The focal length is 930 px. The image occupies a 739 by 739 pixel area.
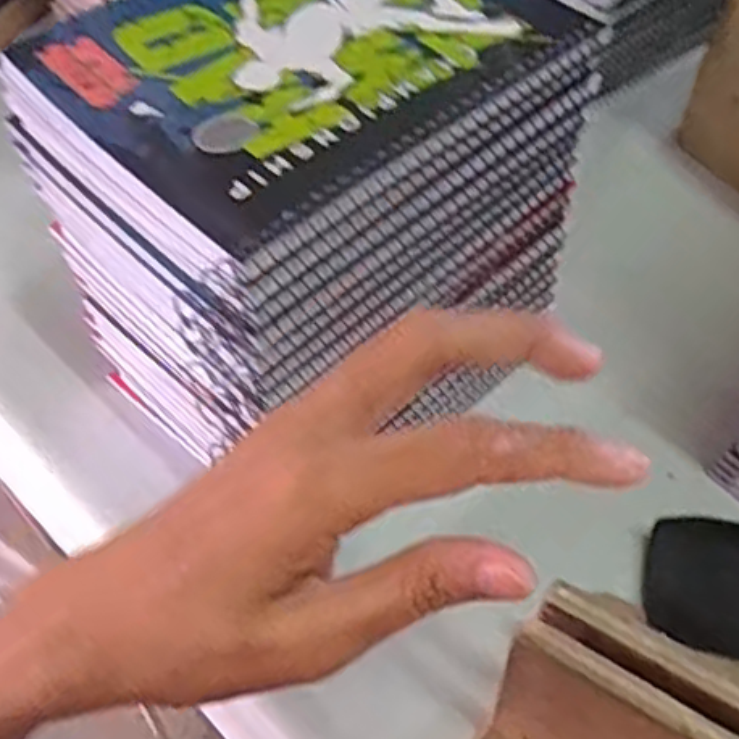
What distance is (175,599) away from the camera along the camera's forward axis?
0.24 meters

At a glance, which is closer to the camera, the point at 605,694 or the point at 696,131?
the point at 605,694

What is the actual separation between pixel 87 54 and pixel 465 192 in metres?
0.16

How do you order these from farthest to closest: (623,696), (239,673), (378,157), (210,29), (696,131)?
(696,131)
(210,29)
(378,157)
(623,696)
(239,673)

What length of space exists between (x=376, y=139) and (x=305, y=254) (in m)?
0.05

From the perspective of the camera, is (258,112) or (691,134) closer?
(258,112)

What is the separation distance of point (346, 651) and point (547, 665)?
0.12m

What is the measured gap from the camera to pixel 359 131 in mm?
353

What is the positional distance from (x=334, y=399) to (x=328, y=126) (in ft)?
0.49

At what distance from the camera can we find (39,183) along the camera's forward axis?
0.41 metres

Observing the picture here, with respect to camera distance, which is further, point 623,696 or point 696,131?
point 696,131

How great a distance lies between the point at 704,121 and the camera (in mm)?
584

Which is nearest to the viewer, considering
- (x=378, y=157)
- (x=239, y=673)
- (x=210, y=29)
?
(x=239, y=673)

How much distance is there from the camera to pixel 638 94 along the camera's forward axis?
64.3 centimetres

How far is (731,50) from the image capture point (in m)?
0.54

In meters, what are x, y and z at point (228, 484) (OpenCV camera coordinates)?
(-0.037, 0.030, 0.243)

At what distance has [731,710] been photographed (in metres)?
0.31

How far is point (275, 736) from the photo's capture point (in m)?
0.42

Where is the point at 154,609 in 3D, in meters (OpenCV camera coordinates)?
(-0.056, 0.062, 0.243)

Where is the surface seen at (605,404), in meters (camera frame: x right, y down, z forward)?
(0.132, 0.019, 0.509)

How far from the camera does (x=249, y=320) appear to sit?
1.087ft

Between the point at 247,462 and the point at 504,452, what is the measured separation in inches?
2.66

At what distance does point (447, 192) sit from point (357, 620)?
0.657ft
